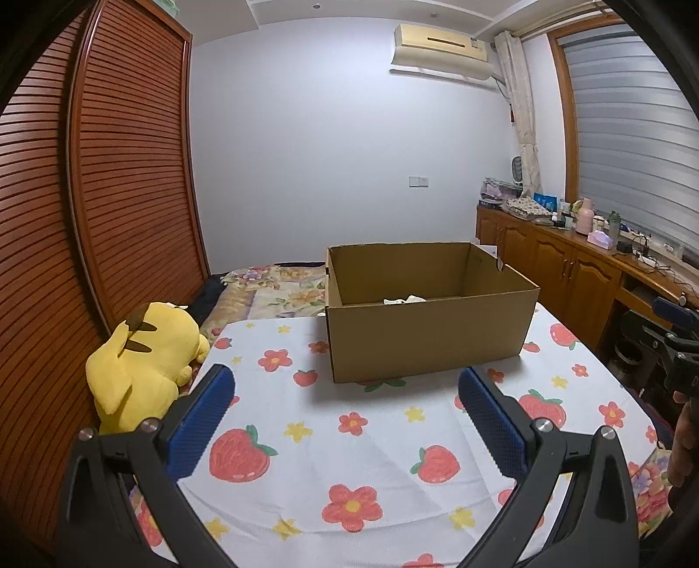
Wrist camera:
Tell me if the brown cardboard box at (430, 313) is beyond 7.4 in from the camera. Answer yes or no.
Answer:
yes
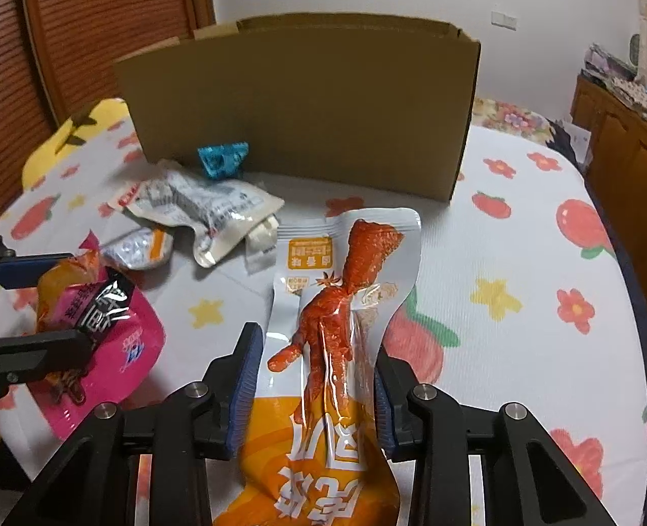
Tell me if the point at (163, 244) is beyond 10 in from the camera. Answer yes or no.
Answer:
no
